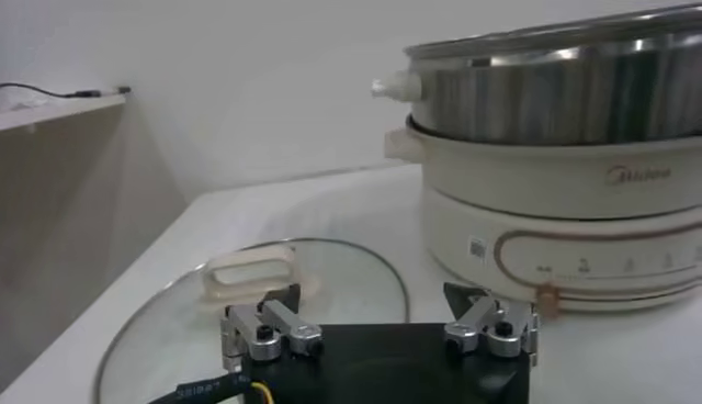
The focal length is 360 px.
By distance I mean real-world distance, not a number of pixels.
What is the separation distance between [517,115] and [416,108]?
11.5 centimetres

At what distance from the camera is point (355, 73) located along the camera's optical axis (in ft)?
2.132

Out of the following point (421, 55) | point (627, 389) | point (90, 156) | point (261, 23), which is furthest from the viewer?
point (90, 156)

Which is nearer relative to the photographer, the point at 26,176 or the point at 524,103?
the point at 524,103

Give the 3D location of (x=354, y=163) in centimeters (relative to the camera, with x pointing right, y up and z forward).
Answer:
(0.7, 8.9, 71.6)

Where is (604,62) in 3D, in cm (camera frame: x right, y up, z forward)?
(14.7, 8.4, 20.8)

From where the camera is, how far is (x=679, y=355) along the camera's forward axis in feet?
0.815

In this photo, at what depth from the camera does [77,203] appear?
2.416 feet

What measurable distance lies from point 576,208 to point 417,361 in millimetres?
181

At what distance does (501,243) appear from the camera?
0.289 m

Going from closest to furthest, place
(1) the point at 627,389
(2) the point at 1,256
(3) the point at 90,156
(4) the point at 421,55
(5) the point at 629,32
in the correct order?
(5) the point at 629,32 → (1) the point at 627,389 → (4) the point at 421,55 → (3) the point at 90,156 → (2) the point at 1,256

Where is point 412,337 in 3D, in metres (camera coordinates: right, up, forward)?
(0.027, -0.057, 0.160)

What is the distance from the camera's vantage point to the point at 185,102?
0.666 meters

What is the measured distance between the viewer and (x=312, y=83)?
656 mm

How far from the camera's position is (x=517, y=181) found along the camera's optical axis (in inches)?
10.34

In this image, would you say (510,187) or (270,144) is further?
(270,144)

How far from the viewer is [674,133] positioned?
215 mm

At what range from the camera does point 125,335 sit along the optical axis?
0.347 m

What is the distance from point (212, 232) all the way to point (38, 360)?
25.2cm

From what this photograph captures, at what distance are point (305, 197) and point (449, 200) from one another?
0.349m

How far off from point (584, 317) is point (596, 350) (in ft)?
0.111

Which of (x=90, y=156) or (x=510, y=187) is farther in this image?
(x=90, y=156)

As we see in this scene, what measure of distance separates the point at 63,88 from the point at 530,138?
2.568 ft
